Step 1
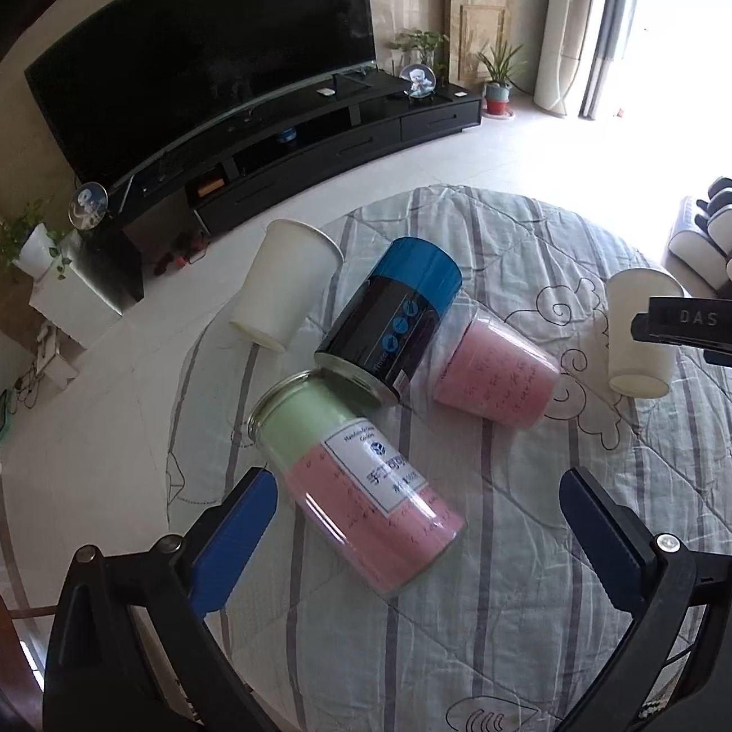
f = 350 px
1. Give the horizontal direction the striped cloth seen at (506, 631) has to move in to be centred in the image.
Left
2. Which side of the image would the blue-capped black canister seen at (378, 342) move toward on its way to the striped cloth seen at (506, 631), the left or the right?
Right
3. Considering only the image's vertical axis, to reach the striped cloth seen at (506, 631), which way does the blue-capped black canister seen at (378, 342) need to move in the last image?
Down
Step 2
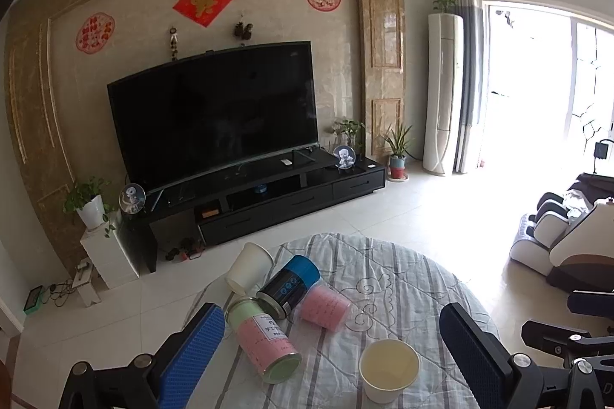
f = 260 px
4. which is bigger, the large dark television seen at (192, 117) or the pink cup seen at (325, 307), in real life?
The large dark television
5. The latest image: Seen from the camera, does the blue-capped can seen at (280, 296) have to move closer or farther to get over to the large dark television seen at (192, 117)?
Farther
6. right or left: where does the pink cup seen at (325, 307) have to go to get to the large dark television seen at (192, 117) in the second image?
Left
